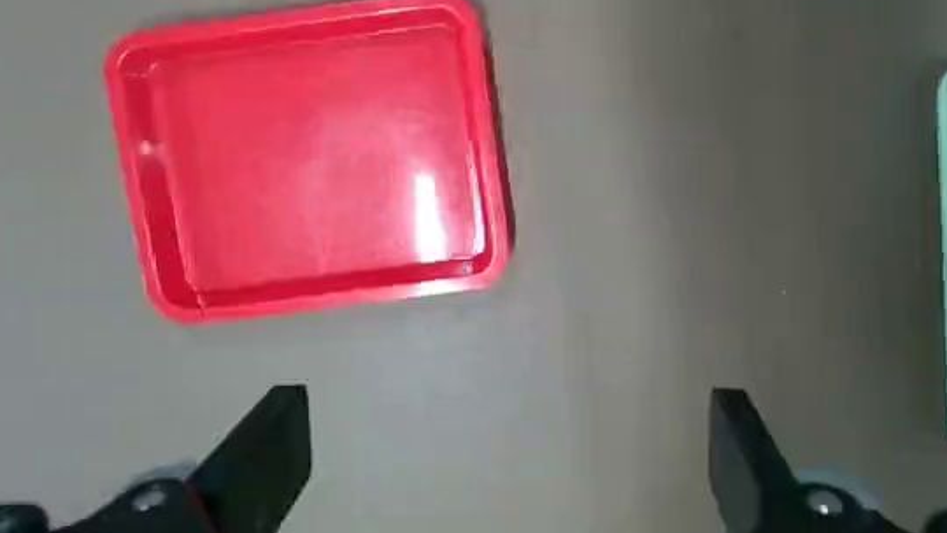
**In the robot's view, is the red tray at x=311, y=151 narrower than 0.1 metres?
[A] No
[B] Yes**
A

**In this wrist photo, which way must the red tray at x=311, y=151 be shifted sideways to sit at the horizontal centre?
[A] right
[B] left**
A

